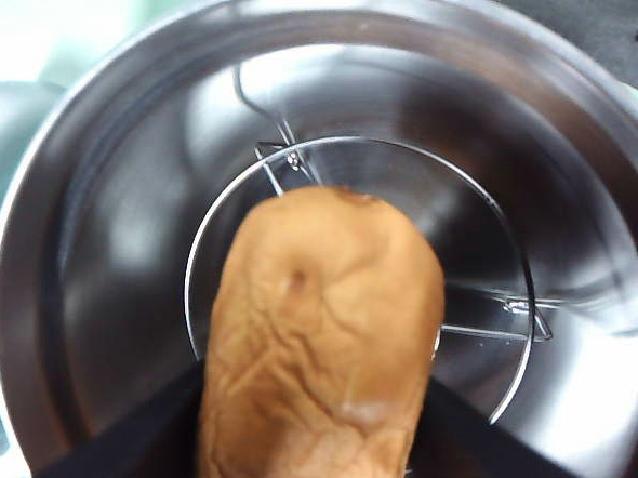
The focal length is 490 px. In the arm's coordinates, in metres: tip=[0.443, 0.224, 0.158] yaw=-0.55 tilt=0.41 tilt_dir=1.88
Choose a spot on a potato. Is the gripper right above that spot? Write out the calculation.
Potato: pixel (319, 356)
Spot straight below the gripper: (304, 375)
Gap right in the picture ≈ 0.015 m
Gap up in the picture ≈ 0.017 m
Picture right, in the arm's axes = (cos(yaw), sin(yaw)) = (cos(-0.55), sin(-0.55)) = (0.853, -0.523)
Picture up, in the arm's axes = (-sin(yaw), cos(yaw)) = (0.523, 0.853)
Move = gap right × picture right + gap up × picture up = 0.015 × (0.853, -0.523) + 0.017 × (0.523, 0.853) = (0.022, 0.007) m
New position = tip + move = (0.443, 0.224) + (0.022, 0.007) = (0.465, 0.231) m
Distance to move = √(0.022² + 0.007²) = 0.023 m
Lined up (within 0.02 m)? 0.023 ≥ 0.02, so no
